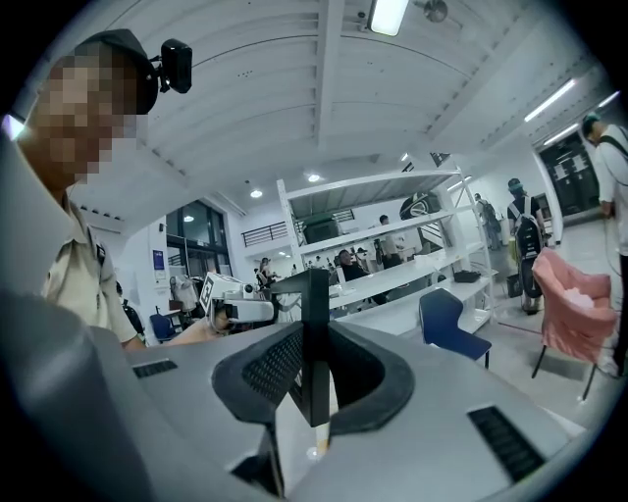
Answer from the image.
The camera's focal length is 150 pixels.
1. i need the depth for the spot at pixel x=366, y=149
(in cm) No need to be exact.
178
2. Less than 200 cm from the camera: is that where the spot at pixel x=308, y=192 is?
yes
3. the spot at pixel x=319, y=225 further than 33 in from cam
yes
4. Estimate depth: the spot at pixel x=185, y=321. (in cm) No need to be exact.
276
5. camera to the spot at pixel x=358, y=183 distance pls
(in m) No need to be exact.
1.10
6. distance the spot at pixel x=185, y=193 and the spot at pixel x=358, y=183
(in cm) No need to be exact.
219
